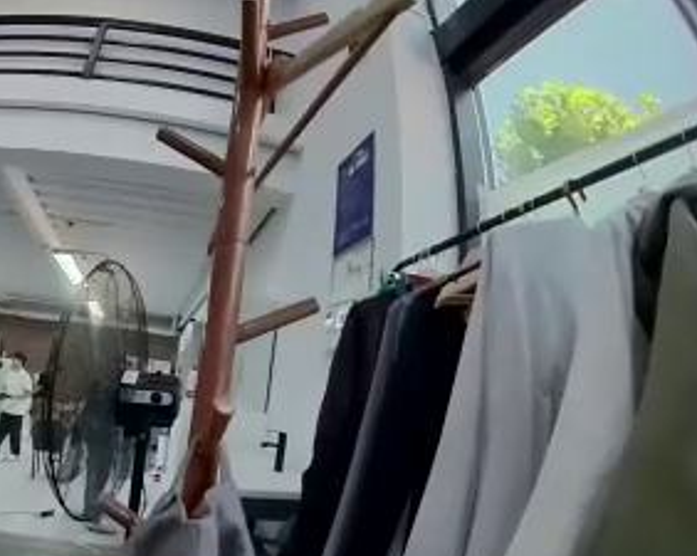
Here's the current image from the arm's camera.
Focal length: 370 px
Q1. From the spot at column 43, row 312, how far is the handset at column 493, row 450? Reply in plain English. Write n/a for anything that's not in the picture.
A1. n/a

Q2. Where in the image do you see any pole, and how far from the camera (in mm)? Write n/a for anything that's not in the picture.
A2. column 233, row 228, 347mm

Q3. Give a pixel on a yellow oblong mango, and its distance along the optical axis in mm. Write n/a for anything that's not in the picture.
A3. n/a

